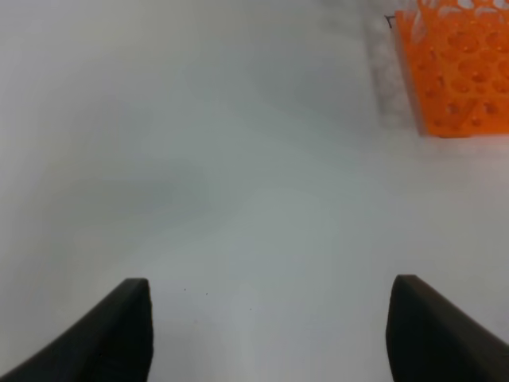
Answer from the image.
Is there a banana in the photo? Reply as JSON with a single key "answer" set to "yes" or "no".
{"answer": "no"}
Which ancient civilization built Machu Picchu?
The Inca
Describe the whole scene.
The photo shows a plain, pale grey surface that is mostly bare. A bright orange object with rows of round holes or dimples sits in the top right corner, partly cut off by the edge. Two dark, blurry gripper fingers poke in at the bottom left and bottom right.
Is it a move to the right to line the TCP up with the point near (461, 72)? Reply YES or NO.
YES
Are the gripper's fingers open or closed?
The gripper's fingers are open, with a wide gap between them.
